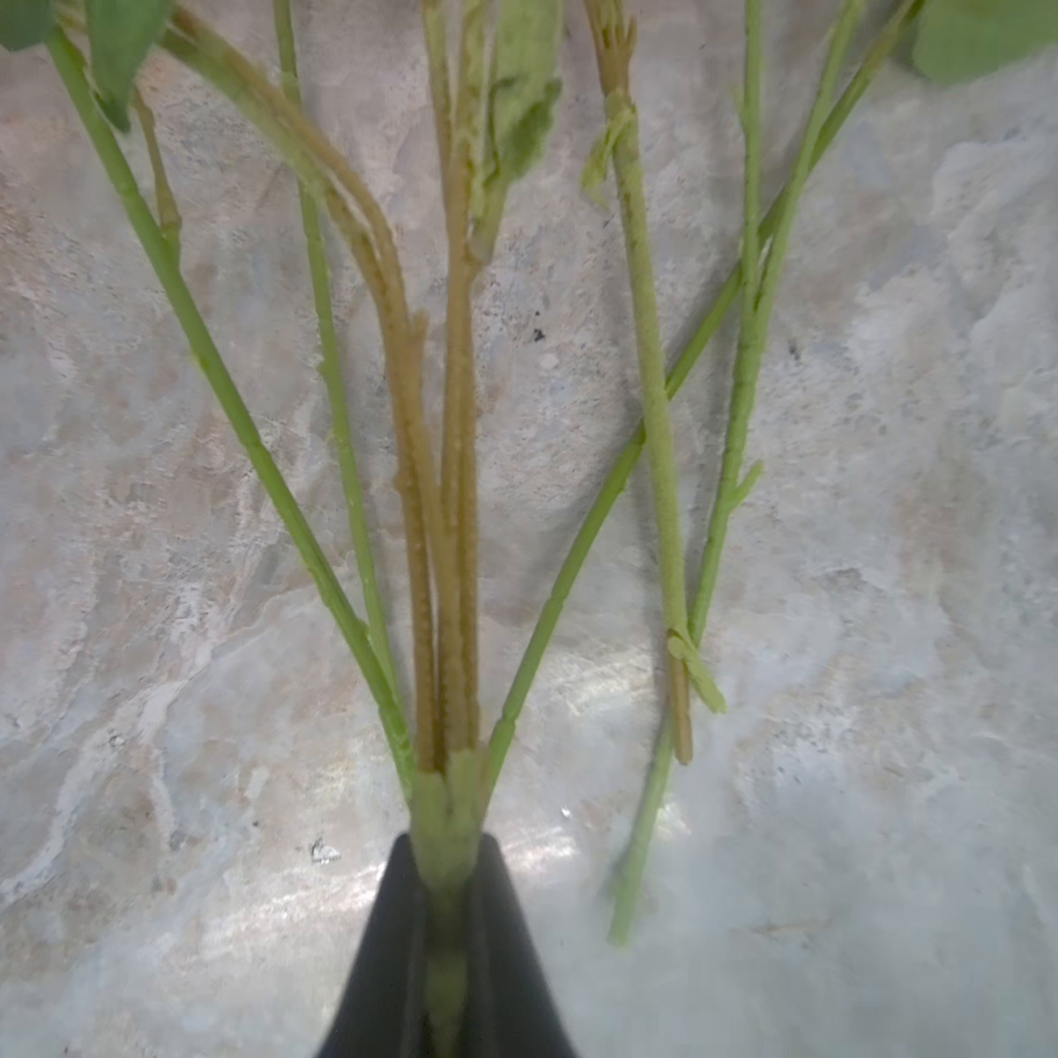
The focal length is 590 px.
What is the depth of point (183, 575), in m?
0.19
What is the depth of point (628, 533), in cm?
18.4
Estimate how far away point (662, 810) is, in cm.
18.4
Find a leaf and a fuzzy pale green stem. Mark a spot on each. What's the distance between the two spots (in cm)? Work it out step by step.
Leaf: at (969, 34), depth ≈ 17.5 cm
Fuzzy pale green stem: at (510, 711), depth ≈ 18.5 cm
Difference in the image plane ≈ 23.3 cm
Depth difference = 18.5 - 17.5 = 1.0 cm
Straight-line distance = √(difference in the image plane² + depth difference²) = √(23.3² + 1.0²) = 23.3 cm
